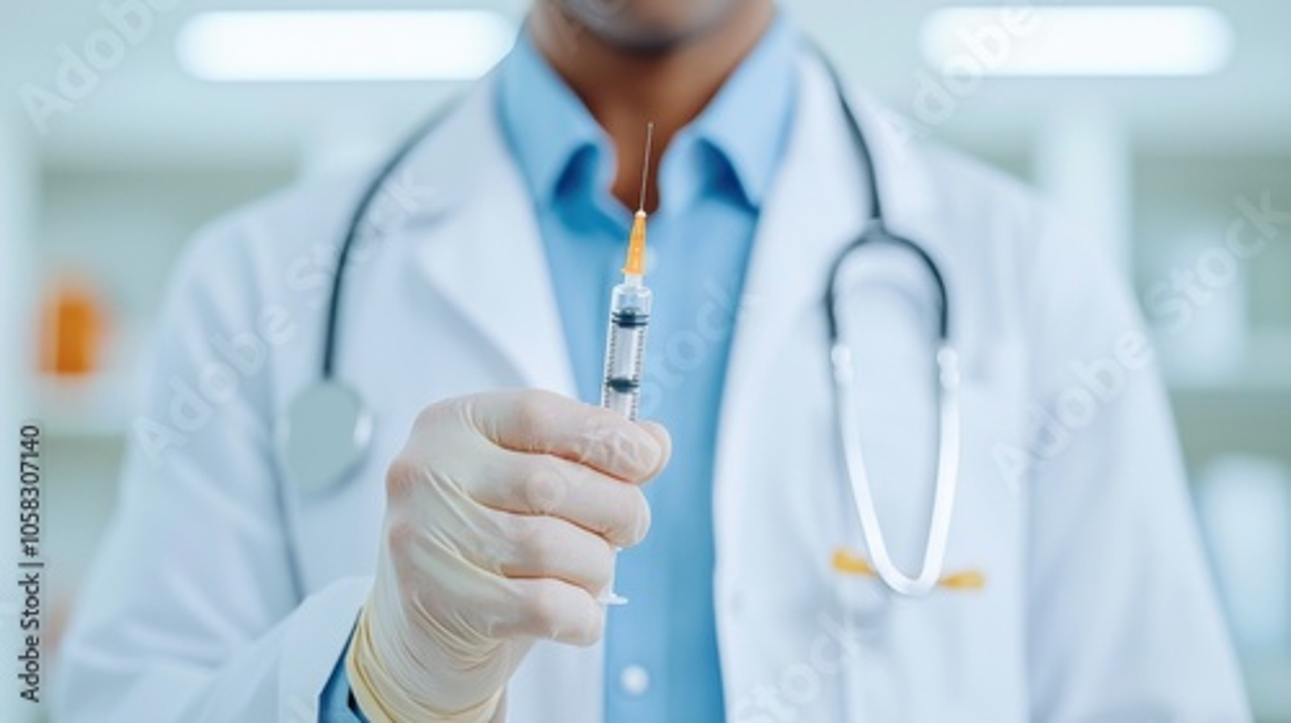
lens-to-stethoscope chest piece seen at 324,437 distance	1125 millimetres
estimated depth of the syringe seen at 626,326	990 millimetres
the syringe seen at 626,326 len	184 millimetres
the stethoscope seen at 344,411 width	286 millimetres
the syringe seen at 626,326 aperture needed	14 millimetres
